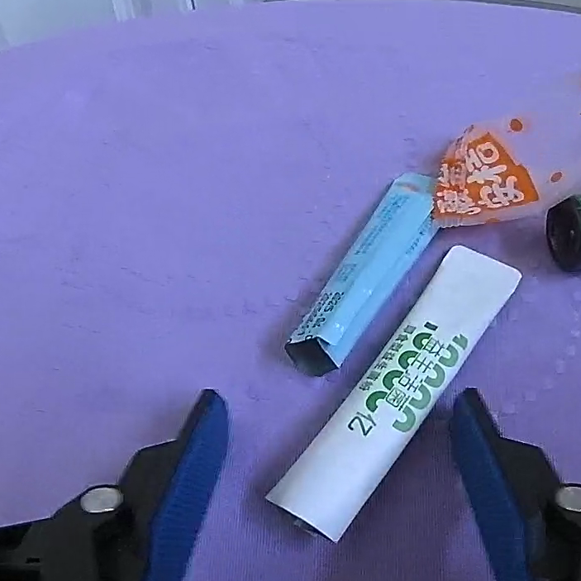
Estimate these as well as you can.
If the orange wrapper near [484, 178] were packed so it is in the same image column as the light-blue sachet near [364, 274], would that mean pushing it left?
Yes
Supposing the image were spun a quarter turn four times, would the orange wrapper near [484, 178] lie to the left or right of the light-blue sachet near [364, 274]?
Right
